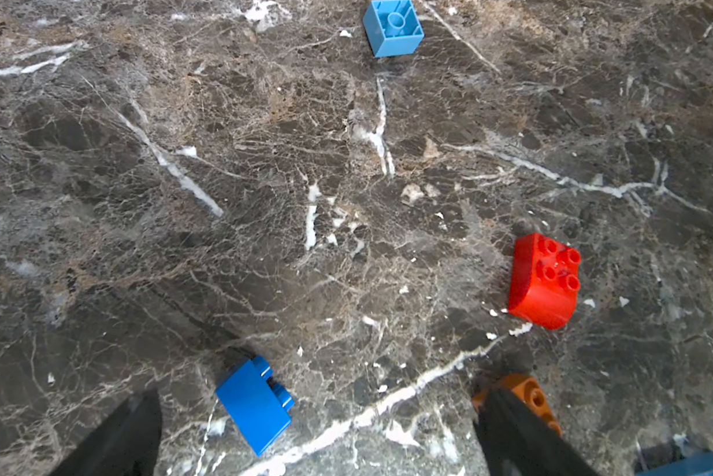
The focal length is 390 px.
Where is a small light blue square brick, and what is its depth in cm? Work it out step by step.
Position in the image: (395, 34)
Edge pixels: (383, 0), (402, 54)
Size in pixels = √((402 - 383)² + (54 - 0)²) = 57 px
Real size ≈ 4.0 cm
Distance from the camera = focal length · real size / size in pixels = 390 · 4.0 / 57 = 27.4 cm
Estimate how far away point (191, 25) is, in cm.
26.4
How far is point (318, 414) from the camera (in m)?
0.203
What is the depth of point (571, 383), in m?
0.239
